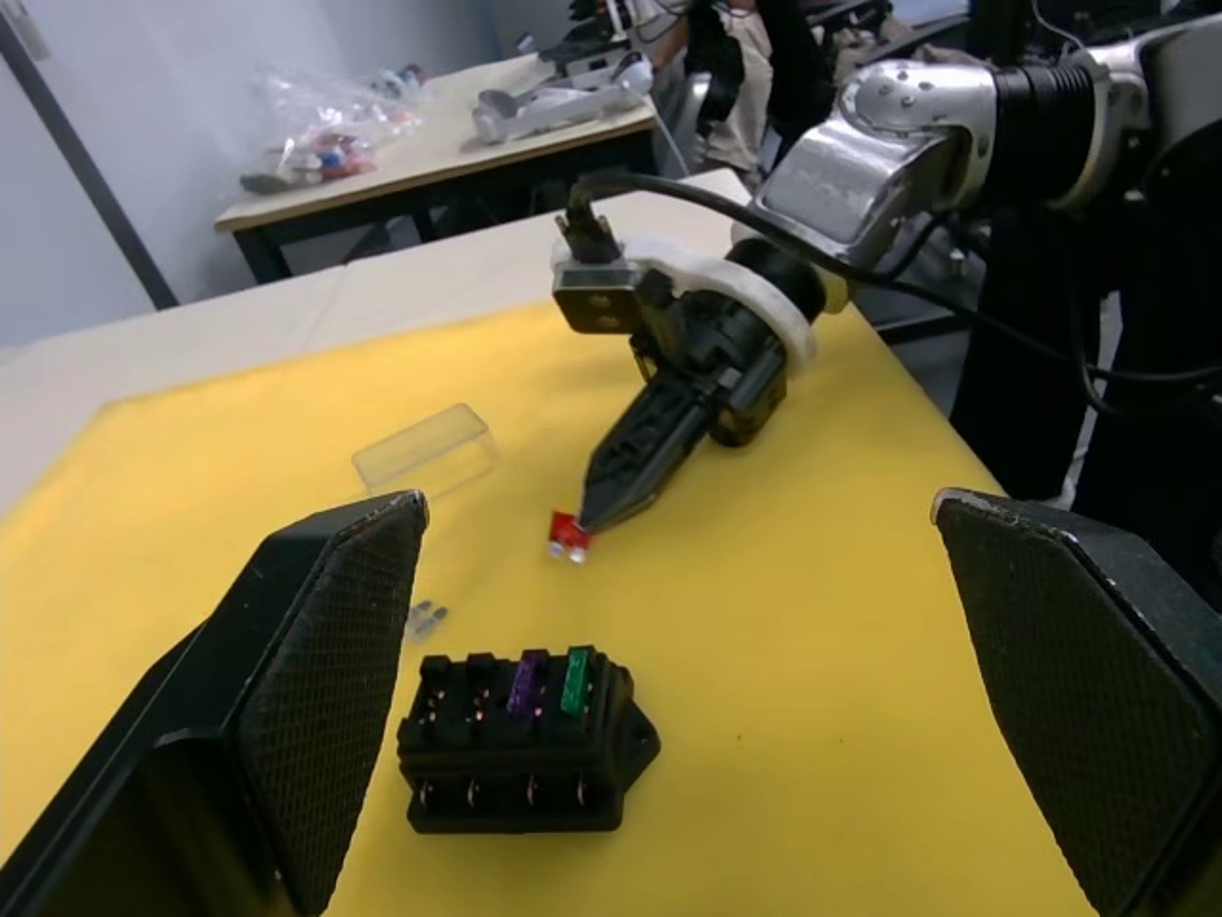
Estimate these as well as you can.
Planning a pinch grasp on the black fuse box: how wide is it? 0.05 m.
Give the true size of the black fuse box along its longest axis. 0.07 m.
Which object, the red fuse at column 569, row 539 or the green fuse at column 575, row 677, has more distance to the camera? The red fuse.
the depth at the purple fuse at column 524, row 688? 0.21 m.
